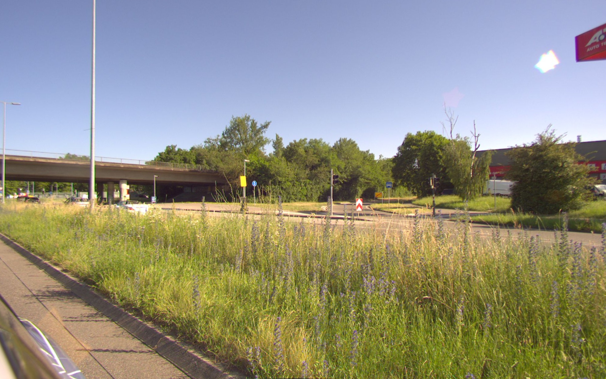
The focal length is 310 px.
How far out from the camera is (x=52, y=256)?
22.3ft

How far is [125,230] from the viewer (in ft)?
26.8

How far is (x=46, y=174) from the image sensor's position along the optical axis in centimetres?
4578

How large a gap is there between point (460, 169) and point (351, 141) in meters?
43.9

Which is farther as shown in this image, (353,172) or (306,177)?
(353,172)

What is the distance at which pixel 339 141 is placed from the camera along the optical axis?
79.0m

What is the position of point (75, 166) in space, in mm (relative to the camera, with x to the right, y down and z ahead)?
(-33011, -3124, 46747)

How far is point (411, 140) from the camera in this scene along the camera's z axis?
64132mm

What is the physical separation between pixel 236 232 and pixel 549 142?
25.9m

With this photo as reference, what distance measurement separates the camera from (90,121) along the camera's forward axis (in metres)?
12.8

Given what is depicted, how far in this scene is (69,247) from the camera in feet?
22.9

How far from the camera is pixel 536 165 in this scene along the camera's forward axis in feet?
75.0

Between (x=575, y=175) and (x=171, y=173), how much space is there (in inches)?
2162

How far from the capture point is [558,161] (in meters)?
22.0

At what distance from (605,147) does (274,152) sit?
56.2 meters

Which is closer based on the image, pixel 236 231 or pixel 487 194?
pixel 236 231

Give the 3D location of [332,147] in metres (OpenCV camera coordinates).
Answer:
(8.58, -10.07, 79.45)

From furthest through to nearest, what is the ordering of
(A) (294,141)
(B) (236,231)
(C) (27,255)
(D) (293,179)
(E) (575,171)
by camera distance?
(A) (294,141) → (D) (293,179) → (E) (575,171) → (C) (27,255) → (B) (236,231)

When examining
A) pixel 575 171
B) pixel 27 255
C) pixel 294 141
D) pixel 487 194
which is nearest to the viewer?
pixel 27 255

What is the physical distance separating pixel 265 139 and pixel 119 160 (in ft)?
86.4

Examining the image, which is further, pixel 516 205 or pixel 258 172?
pixel 258 172

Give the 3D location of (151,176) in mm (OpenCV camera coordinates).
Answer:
(-26232, -2126, 56110)

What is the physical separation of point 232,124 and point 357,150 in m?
32.6
